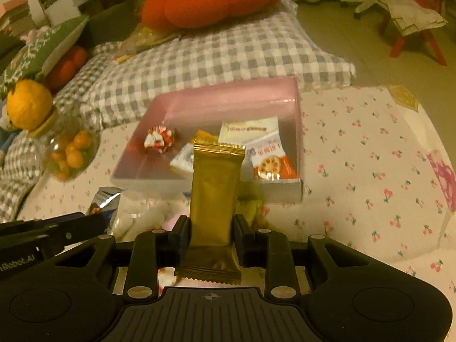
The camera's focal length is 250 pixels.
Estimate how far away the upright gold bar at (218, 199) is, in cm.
13.2
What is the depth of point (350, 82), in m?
0.383
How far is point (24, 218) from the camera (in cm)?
40.6
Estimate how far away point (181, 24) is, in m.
0.490
